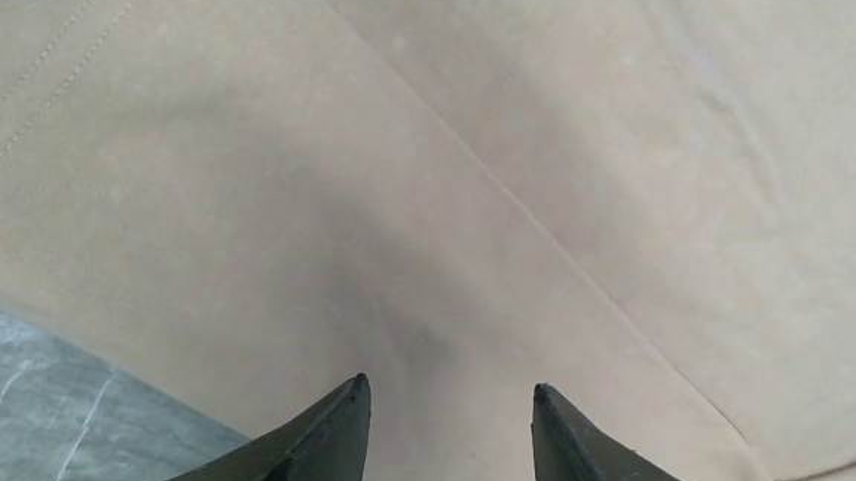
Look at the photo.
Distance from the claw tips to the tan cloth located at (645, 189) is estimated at 0.147 meters.
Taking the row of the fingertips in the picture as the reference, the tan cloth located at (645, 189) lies above it.
